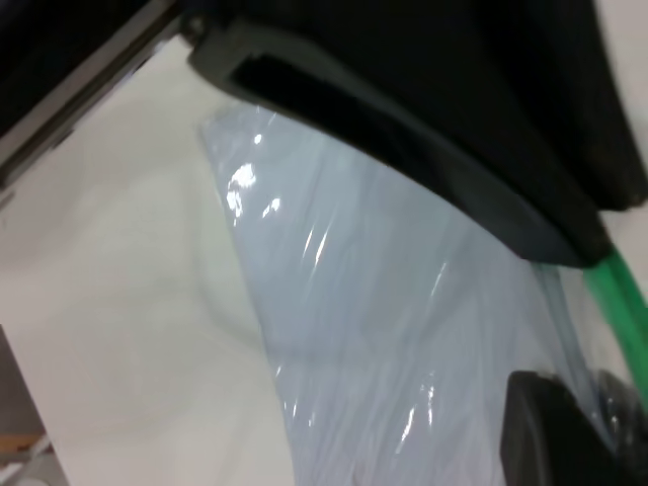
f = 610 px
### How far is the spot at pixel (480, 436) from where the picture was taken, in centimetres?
The depth is 28.4 cm.

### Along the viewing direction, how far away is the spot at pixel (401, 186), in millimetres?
Approximately 321 mm.

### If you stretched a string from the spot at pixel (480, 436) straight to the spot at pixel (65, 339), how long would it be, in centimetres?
approx 25.2 cm

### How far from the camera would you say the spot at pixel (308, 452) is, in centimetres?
Estimated at 31.2 cm.

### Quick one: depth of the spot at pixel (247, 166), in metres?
The spot at pixel (247, 166) sits about 0.363 m away.

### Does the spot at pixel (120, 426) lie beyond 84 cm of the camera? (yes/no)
No

